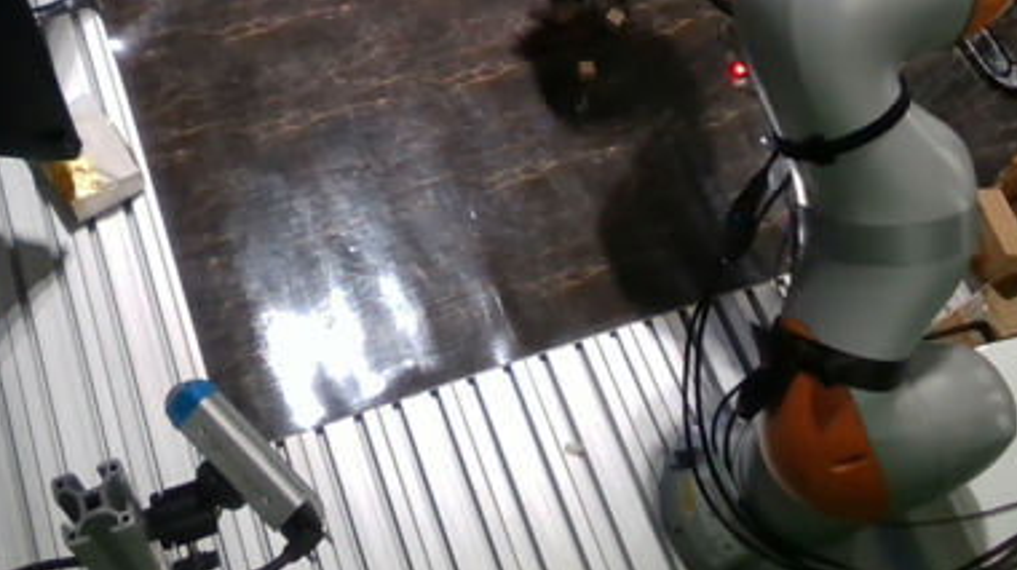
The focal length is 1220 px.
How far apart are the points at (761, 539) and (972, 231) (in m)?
0.40
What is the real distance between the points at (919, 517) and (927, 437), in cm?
6.9
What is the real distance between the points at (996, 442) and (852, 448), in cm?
13.3
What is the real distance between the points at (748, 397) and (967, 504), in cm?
18.9
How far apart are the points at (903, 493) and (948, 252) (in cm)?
19.6
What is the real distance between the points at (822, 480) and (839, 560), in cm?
23.7
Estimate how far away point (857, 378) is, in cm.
93.5
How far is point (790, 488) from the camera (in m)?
0.97
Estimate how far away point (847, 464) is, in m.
0.95
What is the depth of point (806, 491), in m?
0.96
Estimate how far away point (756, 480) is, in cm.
100.1
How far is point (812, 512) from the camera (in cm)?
96.9
